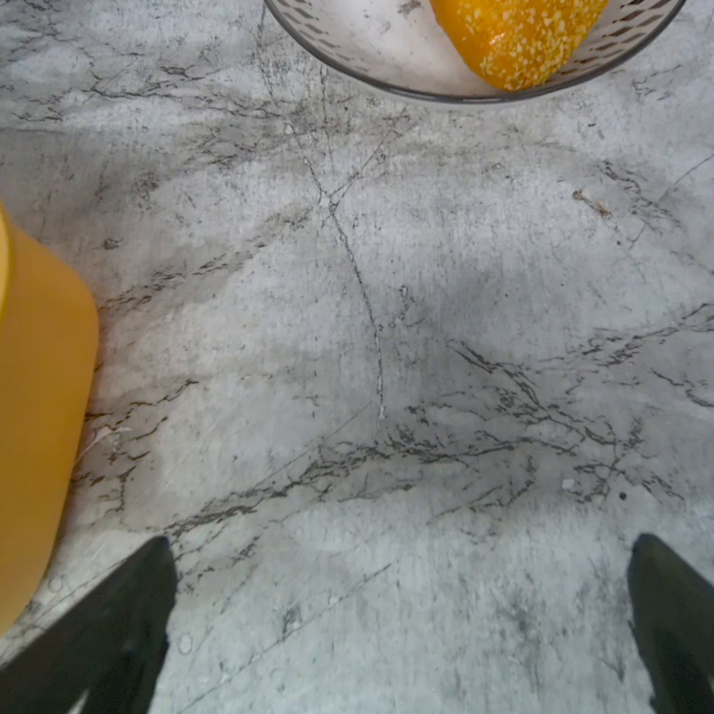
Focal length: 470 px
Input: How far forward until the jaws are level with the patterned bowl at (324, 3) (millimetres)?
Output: around 212 millimeters
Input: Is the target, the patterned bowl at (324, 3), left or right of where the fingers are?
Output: left
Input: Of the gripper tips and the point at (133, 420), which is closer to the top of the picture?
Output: the point at (133, 420)
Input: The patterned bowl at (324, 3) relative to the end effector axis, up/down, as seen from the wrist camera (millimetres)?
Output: up by 108 millimeters
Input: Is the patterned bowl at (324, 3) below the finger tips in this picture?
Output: no
